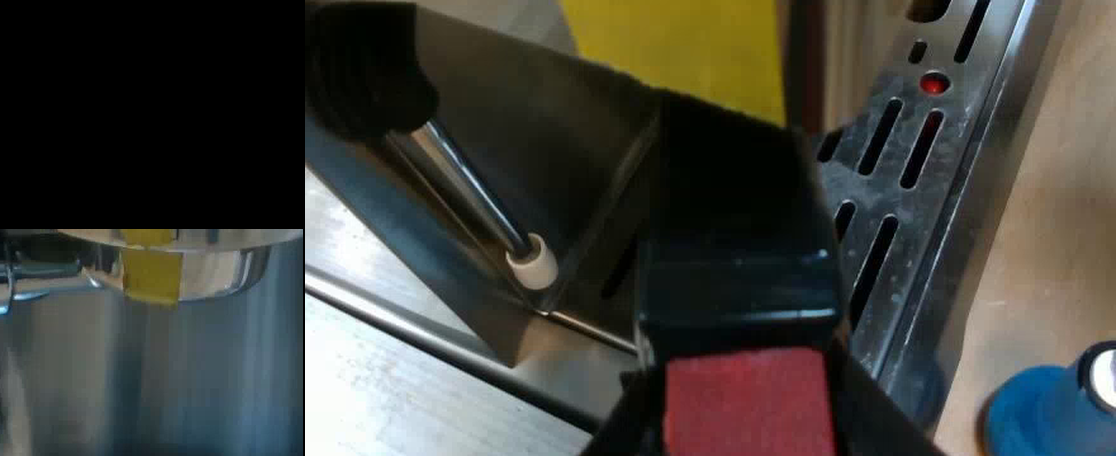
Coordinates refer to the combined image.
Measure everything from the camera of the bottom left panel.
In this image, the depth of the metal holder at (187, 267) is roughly 183 mm.
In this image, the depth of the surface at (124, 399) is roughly 288 mm.
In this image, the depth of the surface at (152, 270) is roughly 186 mm.
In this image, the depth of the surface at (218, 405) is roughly 286 mm.
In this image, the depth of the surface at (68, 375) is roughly 284 mm.
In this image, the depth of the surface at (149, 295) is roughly 192 mm.
